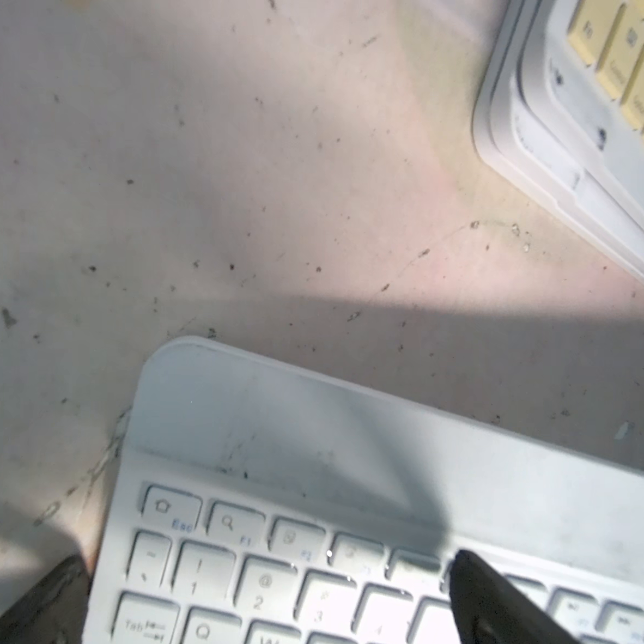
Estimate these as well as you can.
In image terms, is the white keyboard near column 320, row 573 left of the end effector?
nope

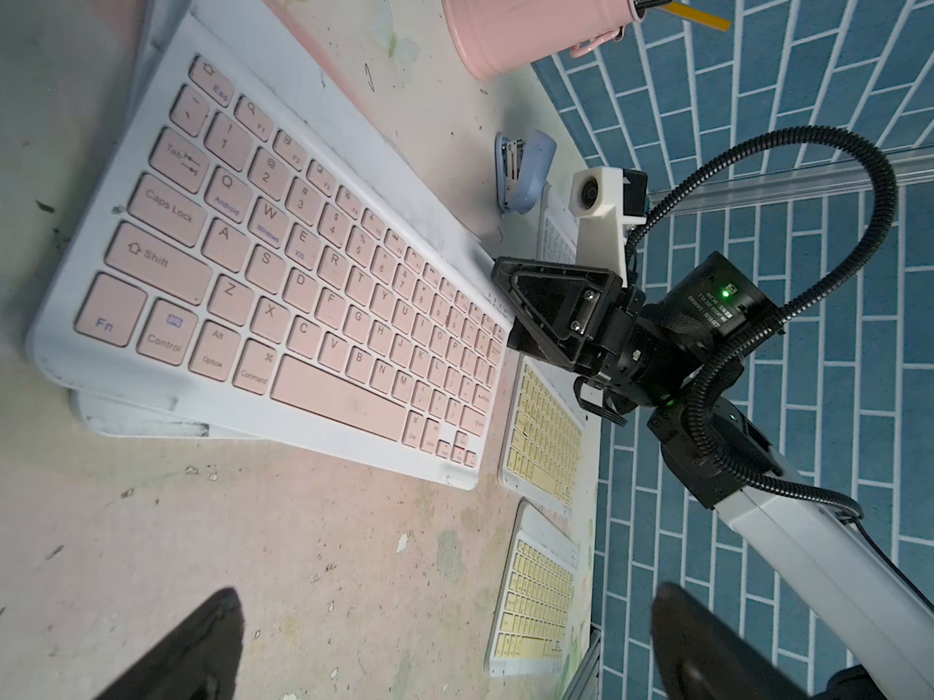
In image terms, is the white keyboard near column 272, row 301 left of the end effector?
yep

